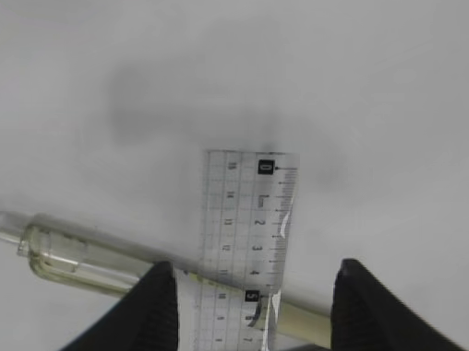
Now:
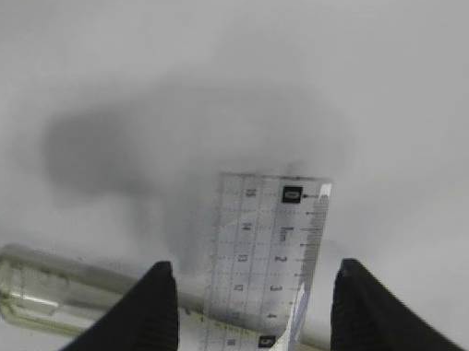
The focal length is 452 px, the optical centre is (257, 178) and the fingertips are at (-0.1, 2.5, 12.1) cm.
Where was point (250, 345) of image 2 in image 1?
[238, 298]
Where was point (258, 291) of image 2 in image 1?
[242, 251]
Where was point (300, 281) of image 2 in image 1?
[277, 242]
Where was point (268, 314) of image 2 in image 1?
[251, 271]
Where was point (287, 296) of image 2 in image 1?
[267, 255]
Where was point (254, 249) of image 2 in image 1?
[237, 214]
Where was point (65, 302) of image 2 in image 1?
[84, 261]
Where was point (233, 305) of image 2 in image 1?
[222, 263]
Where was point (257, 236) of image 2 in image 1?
[239, 202]
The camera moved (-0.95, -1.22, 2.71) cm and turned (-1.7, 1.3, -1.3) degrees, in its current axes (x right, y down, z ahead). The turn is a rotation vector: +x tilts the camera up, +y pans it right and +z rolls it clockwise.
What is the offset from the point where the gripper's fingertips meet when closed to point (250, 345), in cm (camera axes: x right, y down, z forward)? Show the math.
In image 1: (238, 298)
Lens distortion: small
With the camera's turn undone = (238, 298) rotated by (1.7, -1.3, 1.3) degrees = (225, 283)
Parallax in y = 283 - 345 = -62 px
Pixels from centre = 283 - 178 = 105 px
Depth = (focal length * move down - pixels from centre * move ahead) / parallax = (452 * (-1.22) - 105 * 2.71) / (-62) = (-551.44 - 284.55) / (-62) = -835.99 / (-62) = 13.5 cm
Right of the camera = (x - centre x) * depth / focal length = (250 - 257) * 13.5 / 452 = -0.2 cm
Down from the camera = (y - centre y) * depth / focal length = (345 - 178) * 13.5 / 452 = 5.0 cm
From the fingertips = (right, down, depth) - fingertips = (-0.2, 5.0, 13.5) - (-0.1, 2.5, 12.1) = (-0.1, 2.5, 1.4) cm
Between the fingers? no
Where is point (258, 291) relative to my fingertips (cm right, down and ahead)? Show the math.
In image 1: (242, 251)
Lens distortion: small
With the camera's turn undone = (242, 251) rotated by (1.7, -1.3, 1.3) degrees = (230, 237)
Parallax in y = 237 - 291 = -54 px
Pixels from centre = 237 - 178 = 59 px
Depth = (focal length * move down - pixels from centre * move ahead) / parallax = (452 * (-1.22) - 59 * 2.71) / (-54) = (-551.44 - 159.89) / (-54) = -711.33 / (-54) = 13.2 cm
Right of the camera = (x - centre x) * depth / focal length = (258 - 257) * 13.2 / 452 = 0.0 cm
Down from the camera = (y - centre y) * depth / focal length = (291 - 178) * 13.2 / 452 = 3.3 cm
From the fingertips = (right, down, depth) - fingertips = (0.0, 3.3, 13.2) - (-0.1, 2.5, 12.1) = (0.1, 0.8, 1.1) cm
Between the fingers? maybe
